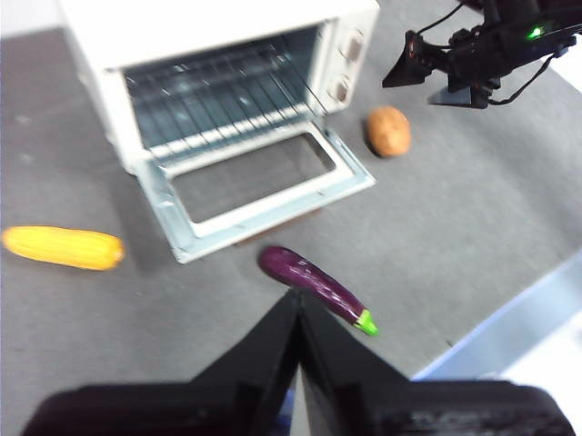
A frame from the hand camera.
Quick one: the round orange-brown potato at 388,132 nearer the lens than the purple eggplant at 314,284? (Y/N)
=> N
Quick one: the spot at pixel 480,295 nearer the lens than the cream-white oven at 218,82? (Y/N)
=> Y
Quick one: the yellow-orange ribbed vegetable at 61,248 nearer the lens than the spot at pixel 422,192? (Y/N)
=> Y
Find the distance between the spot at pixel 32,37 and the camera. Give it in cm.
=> I'd say 71.2 centimetres.
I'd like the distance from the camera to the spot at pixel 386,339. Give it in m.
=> Roughly 0.516 metres.
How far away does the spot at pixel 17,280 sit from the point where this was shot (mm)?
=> 491 millimetres or so.
